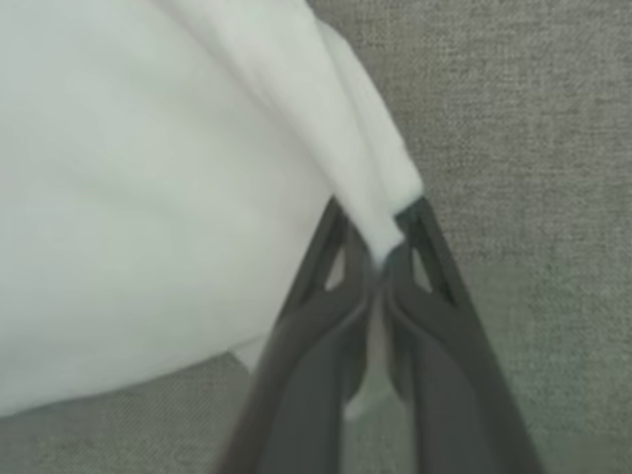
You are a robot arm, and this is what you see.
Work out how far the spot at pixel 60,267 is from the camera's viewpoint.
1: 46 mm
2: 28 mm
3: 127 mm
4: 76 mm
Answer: 3: 127 mm
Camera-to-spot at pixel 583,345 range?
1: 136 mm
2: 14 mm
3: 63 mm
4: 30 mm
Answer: 1: 136 mm
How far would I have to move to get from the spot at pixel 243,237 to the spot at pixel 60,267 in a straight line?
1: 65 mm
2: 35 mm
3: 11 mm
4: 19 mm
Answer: 2: 35 mm
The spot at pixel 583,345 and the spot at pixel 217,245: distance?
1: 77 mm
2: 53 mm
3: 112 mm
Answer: 1: 77 mm
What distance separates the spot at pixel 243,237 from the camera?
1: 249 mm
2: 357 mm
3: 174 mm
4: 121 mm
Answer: 4: 121 mm
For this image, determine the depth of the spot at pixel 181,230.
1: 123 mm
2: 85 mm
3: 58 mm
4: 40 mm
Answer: 1: 123 mm
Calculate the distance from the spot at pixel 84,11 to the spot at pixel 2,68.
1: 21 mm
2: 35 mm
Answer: 1: 21 mm
